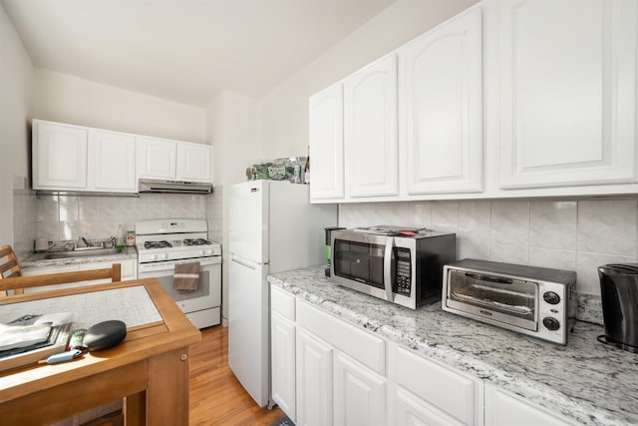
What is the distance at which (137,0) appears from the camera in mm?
1752

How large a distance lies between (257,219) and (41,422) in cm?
124

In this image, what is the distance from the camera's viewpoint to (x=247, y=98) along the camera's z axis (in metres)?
3.25

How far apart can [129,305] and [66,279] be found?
1.90ft

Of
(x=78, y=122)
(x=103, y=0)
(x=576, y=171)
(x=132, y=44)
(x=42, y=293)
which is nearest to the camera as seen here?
(x=576, y=171)

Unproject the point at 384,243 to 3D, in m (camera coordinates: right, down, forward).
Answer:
(0.32, 0.15, 1.29)

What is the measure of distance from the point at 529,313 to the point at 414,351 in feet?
1.37

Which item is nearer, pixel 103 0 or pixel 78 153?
pixel 103 0

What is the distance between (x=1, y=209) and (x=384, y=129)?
2.61 m

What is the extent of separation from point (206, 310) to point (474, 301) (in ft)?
9.06

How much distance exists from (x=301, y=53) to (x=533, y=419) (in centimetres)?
270

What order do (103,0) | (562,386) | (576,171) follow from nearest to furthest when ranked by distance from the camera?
(562,386), (576,171), (103,0)

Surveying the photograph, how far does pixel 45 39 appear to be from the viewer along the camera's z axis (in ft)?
7.13

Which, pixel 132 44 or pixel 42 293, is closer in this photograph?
pixel 42 293

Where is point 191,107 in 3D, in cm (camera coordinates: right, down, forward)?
(-172, -143, 356)

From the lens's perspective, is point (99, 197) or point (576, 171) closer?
point (576, 171)

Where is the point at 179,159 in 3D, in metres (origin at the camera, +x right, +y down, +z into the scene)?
(-1.65, -0.64, 3.13)

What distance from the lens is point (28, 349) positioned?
683mm

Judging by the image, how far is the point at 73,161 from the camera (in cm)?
255

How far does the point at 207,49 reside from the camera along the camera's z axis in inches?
90.0

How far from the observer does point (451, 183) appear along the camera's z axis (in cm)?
117

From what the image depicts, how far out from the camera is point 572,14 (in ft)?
2.83

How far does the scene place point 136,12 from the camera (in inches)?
73.2
